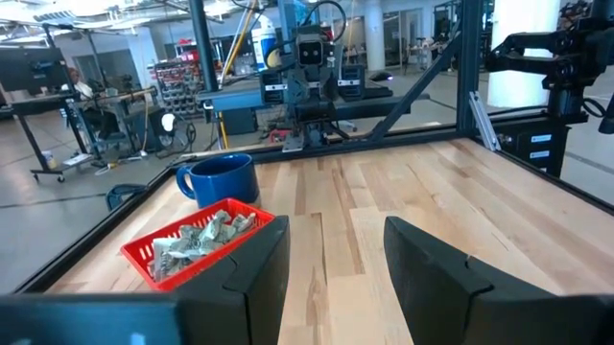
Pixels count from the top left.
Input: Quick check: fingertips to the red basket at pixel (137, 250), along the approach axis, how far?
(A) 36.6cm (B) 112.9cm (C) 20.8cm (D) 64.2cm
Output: C
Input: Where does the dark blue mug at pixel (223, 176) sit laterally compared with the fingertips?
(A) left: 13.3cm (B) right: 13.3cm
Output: A
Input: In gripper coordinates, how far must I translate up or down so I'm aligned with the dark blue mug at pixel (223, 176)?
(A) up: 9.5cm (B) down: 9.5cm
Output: B
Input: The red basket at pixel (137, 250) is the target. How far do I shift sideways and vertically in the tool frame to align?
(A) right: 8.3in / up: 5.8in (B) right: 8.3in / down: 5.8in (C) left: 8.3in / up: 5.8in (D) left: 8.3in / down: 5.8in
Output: D
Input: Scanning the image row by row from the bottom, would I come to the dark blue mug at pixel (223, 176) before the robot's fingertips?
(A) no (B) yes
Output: A
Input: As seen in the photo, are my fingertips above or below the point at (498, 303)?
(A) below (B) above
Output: B
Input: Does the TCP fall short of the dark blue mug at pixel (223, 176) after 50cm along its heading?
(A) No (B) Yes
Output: A
